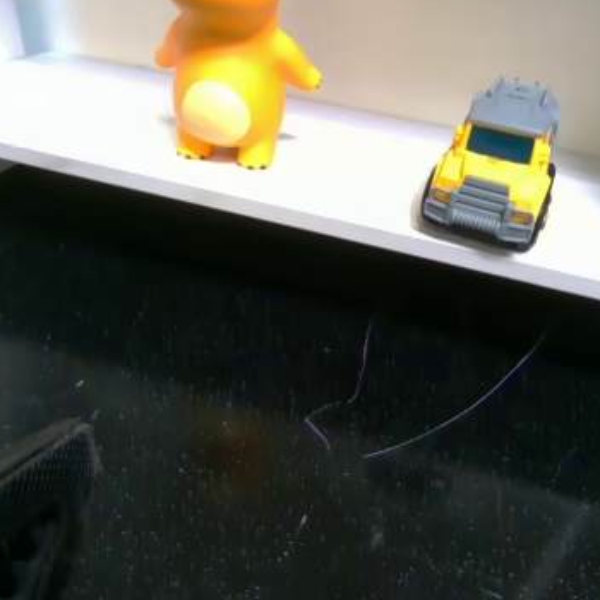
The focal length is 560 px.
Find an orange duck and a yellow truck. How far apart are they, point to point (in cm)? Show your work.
Orange duck: pixel (230, 69), depth ≈ 30.4 cm
Yellow truck: pixel (492, 155), depth ≈ 28.2 cm
Gap in the image plane ≈ 14.7 cm
Depth gap = 30.4 − 28.2 = 2.2 cm
Total distance = √(gap in the image plane² + depth gap²) = √(14.7² + 2.2²) = 14.9 cm
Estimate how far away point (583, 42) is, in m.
0.39
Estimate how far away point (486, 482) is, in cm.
27.9
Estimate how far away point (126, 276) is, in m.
0.39
